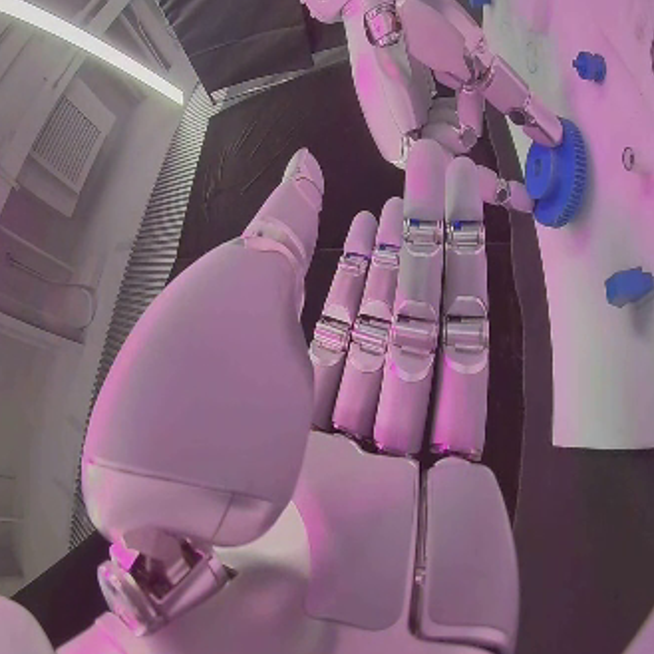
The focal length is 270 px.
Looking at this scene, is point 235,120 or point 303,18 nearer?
point 303,18

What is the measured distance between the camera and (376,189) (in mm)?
786

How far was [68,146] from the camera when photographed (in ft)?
3.733

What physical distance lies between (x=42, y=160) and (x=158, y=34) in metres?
1.394

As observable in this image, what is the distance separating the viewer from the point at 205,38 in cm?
88.3

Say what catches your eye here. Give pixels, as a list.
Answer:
- gear (555, 169)

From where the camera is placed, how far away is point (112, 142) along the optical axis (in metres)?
1.444

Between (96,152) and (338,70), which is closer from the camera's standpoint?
(338,70)

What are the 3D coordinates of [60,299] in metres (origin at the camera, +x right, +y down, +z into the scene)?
(-1.822, -0.074, 1.273)

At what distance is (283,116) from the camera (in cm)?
102.7

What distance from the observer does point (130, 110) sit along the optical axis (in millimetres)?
1513

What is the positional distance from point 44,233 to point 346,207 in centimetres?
203.0

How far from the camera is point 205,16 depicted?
79.4 centimetres

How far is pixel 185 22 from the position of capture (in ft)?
2.644

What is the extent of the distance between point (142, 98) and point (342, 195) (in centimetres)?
213.1

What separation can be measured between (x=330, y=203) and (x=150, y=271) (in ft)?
3.519

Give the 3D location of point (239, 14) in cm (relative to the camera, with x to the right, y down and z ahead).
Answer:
(-34.0, -108.5, 80.1)
